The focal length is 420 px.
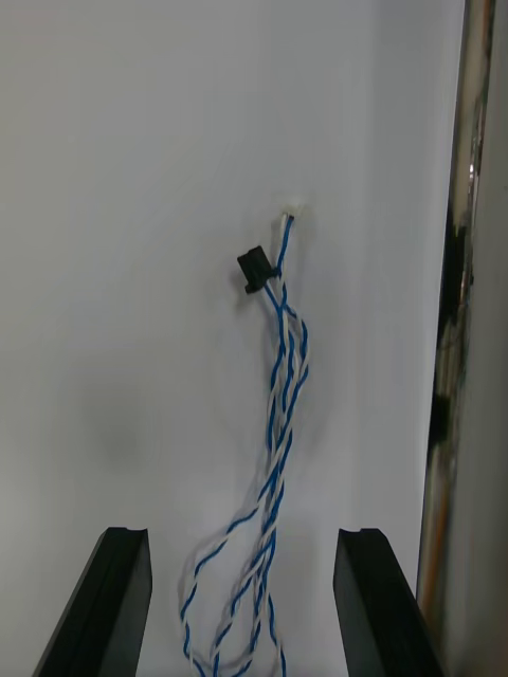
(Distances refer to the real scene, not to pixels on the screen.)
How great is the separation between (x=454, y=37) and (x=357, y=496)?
0.455 feet

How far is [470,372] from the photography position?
0.123 m

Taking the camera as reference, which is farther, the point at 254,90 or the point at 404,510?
the point at 404,510

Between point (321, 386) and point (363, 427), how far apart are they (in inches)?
0.76

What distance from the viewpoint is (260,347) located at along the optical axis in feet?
0.410

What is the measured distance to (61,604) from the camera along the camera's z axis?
0.431ft

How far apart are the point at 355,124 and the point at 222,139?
38 mm

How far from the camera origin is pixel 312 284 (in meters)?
0.124

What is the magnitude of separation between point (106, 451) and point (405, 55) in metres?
0.144

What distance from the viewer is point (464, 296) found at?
4.84 inches

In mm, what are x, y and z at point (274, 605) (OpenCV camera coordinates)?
(10, 88, 136)

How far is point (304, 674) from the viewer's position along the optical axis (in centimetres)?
14.0

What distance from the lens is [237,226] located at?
0.393 feet

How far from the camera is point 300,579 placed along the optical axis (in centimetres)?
13.6

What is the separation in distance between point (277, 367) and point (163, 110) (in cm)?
7.9

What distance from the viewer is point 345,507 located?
13.4 centimetres

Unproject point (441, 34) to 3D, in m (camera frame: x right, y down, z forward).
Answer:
(0.055, -0.085, 0.116)

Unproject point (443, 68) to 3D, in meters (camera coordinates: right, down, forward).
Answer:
(0.057, -0.077, 0.117)

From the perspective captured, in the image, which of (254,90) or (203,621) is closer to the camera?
(254,90)

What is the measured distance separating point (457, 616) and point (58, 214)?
0.171 meters
